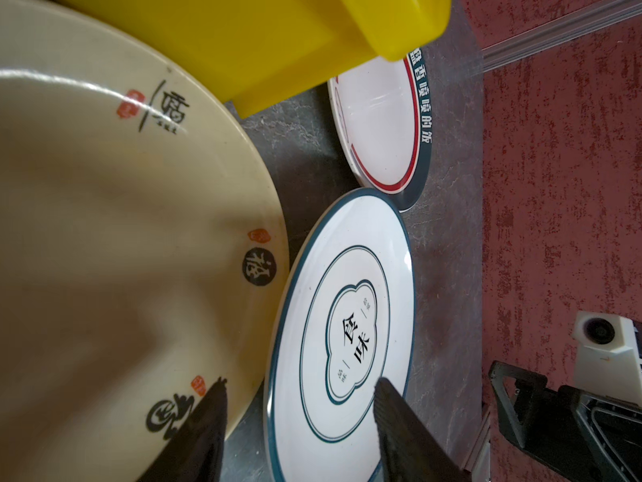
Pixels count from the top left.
So how far away from us is the cream plate at 86,208 in this picture in centimetres?
about 8.6 cm
The surface at 480,267 is how far from the camera in centimetres?
about 57.7 cm
How much farther off is the surface at 260,141 than the surface at 46,308 in centimetres?
about 6.9 cm
i need the depth for the surface at 317,288
Give it in centimetres.
about 15.3 cm
